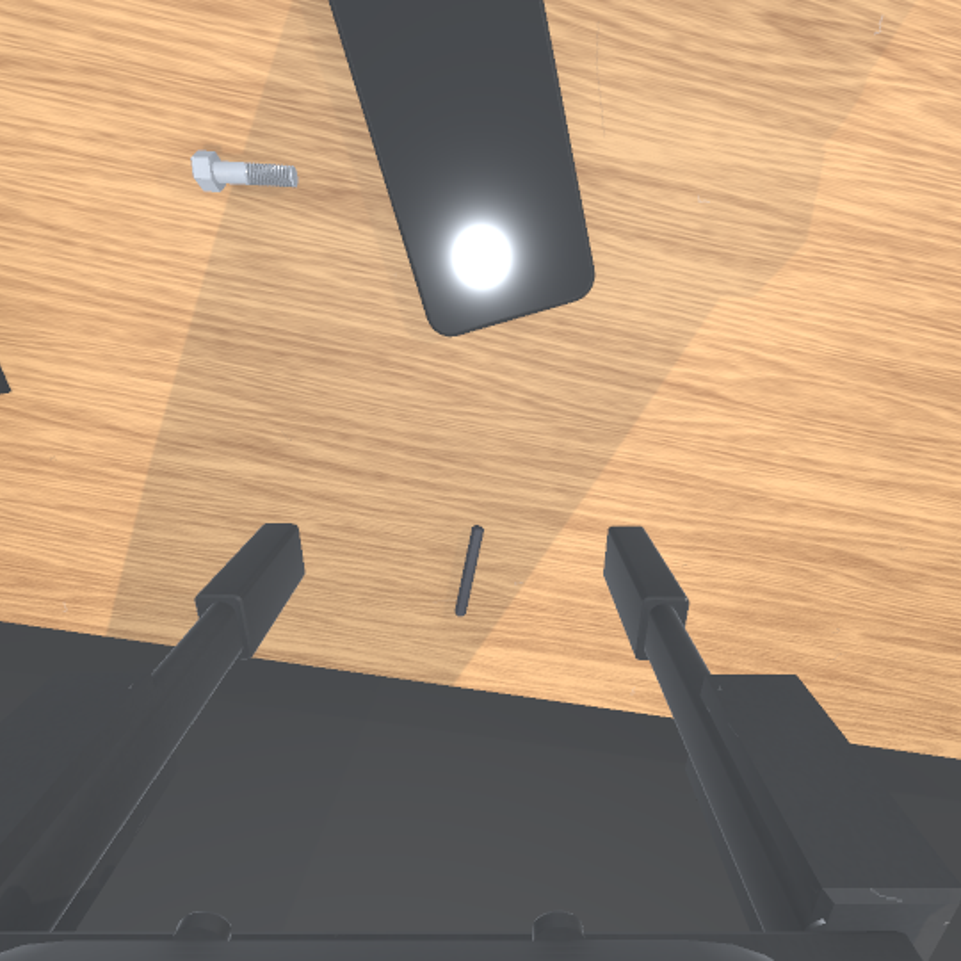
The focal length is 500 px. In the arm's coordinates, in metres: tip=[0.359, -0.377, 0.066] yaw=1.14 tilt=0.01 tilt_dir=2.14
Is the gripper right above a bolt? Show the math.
Bolt: pixel (239, 173)
Spot straight below the gripper: (467, 444)
Gap right in the image ~ -0.089 m
Gap up in the image ~ 0.115 m
Image right, in the arm's axes = (cos(yaw), sin(yaw)) = (cos(1.14), sin(1.14)) = (0.418, 0.909)
Image up, in the arm's axes = (-sin(yaw), cos(yaw)) = (-0.909, 0.418)
Move = gap right * image right + gap up * image up = -0.089 * (0.418, 0.909) + 0.115 * (-0.909, 0.418) = (-0.142, -0.033) m
Goal = tip + move = (0.359, -0.377) + (-0.142, -0.033) = (0.217, -0.410) m
Distance to move = sqrt((-0.142)**2 + (-0.033)**2) = 0.146 m
Lined up (within 0.02 m)? 0.146 >= 0.02, so no
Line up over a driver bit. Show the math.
Driver bit: pixel (468, 570)
Spot straight below the gripper: (467, 444)
Gap right in the image ~ 0.001 m
Gap up in the image ~ -0.069 m
Image right, in the arm's axes = (cos(yaw), sin(yaw)) = (cos(1.14), sin(1.14)) = (0.418, 0.909)
Image up, in the arm's axes = (-sin(yaw), cos(yaw)) = (-0.909, 0.418)
Move = gap right * image right + gap up * image up = 0.001 * (0.418, 0.909) + (-0.069) * (-0.909, 0.418) = (0.063, -0.028) m
Goal = tip + move = (0.359, -0.377) + (0.063, -0.028) = (0.422, -0.405) m
Distance to move = sqrt(0.063**2 + (-0.028)**2) = 0.069 m
Lined up before moving (within 0.02 m)? 0.069 >= 0.02, so no
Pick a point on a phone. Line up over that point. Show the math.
Phone: pixel (472, 153)
Spot straight below the gripper: (467, 444)
Gap right in the image ~ 0.004 m
Gap up in the image ~ 0.124 m
Image right, in the arm's axes = (cos(yaw), sin(yaw)) = (cos(1.14), sin(1.14)) = (0.418, 0.909)
Image up, in the arm's axes = (-sin(yaw), cos(yaw)) = (-0.909, 0.418)
Move = gap right * image right + gap up * image up = 0.004 * (0.418, 0.909) + 0.124 * (-0.909, 0.418) = (-0.111, 0.055) m
Goal = tip + move = (0.359, -0.377) + (-0.111, 0.055) = (0.248, -0.322) m
Distance to move = sqrt((-0.111)**2 + 0.055**2) = 0.124 m
Lined up before moving (within 0.02 m)? 0.124 >= 0.02, so no
